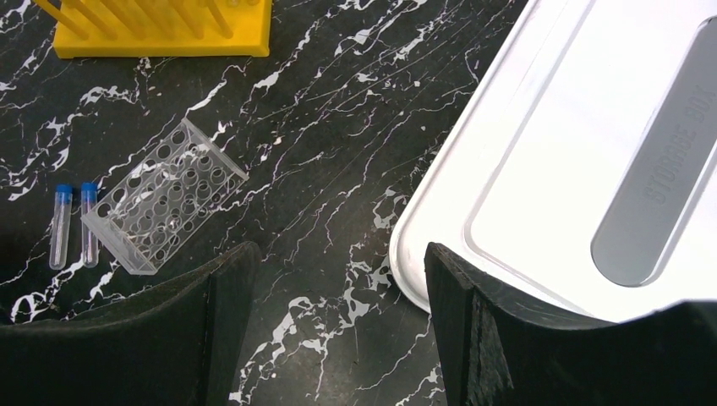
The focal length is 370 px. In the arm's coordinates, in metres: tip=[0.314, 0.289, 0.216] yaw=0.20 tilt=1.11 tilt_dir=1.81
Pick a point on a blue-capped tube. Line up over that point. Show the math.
Blue-capped tube: at (63, 192)
Going straight down, the gripper lands at: (365, 274)
Offset right in the image ≈ -0.301 m
Offset up in the image ≈ 0.082 m
Image right, in the arm's axes = (cos(yaw), sin(yaw)) = (cos(0.20), sin(0.20)) = (0.980, 0.199)
Image up, in the arm's axes = (-sin(yaw), cos(yaw)) = (-0.199, 0.980)
Move = offset right * image right + offset up * image up = -0.301 * (0.980, 0.199) + 0.082 * (-0.199, 0.980) = (-0.311, 0.020) m
New position = tip + move = (0.314, 0.289) + (-0.311, 0.020) = (0.003, 0.309) m
Length of the move = sqrt((-0.311)^2 + 0.020^2) = 0.312 m
Lined up before the move (within 0.02 m)? 0.312 >= 0.02, so no
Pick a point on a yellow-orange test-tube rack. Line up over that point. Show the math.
Yellow-orange test-tube rack: at (106, 27)
Going straight down, the gripper lands at: (365, 274)
Offset right in the image ≈ -0.268 m
Offset up in the image ≈ 0.254 m
Image right, in the arm's axes = (cos(yaw), sin(yaw)) = (cos(0.20), sin(0.20)) = (0.980, 0.199)
Image up, in the arm's axes = (-sin(yaw), cos(yaw)) = (-0.199, 0.980)
Move = offset right * image right + offset up * image up = -0.268 * (0.980, 0.199) + 0.254 * (-0.199, 0.980) = (-0.313, 0.196) m
New position = tip + move = (0.314, 0.289) + (-0.313, 0.196) = (0.001, 0.485) m
Length of the move = sqrt((-0.313)^2 + 0.196^2) = 0.369 m
Lined up before the move (within 0.02 m)? 0.369 >= 0.02, so no
